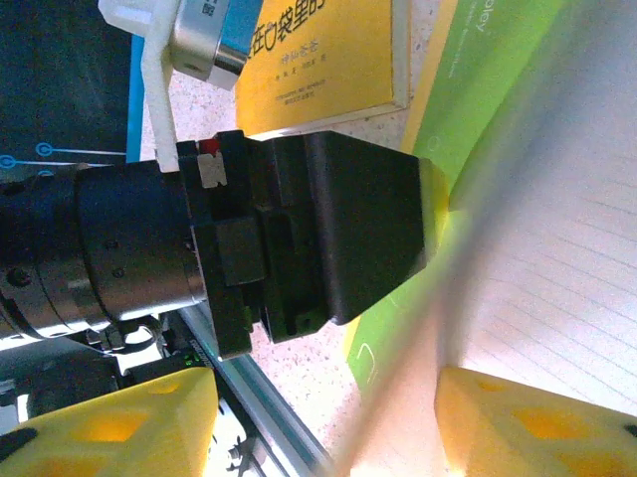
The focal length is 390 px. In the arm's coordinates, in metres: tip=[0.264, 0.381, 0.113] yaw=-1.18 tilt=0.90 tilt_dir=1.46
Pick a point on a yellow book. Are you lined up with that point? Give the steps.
Yellow book: at (318, 60)
Where the gripper would land if it went straight down: (506, 312)
Error right in the picture: about -0.094 m
Error up in the picture: about 0.124 m
Picture right, in the arm's axes = (cos(yaw), sin(yaw)) = (cos(-1.18), sin(-1.18)) = (0.381, -0.925)
Picture up, in the arm's axes = (-sin(yaw), cos(yaw)) = (0.925, 0.381)
Move = error right * picture right + error up * picture up = -0.094 * (0.381, -0.925) + 0.124 * (0.925, 0.381) = (0.079, 0.134) m
New position = tip + move = (0.264, 0.381) + (0.079, 0.134) = (0.343, 0.515) m
Distance to move = sqrt(0.079^2 + 0.134^2) = 0.156 m
Lined up (within 0.02 m)? 0.156 >= 0.02, so no
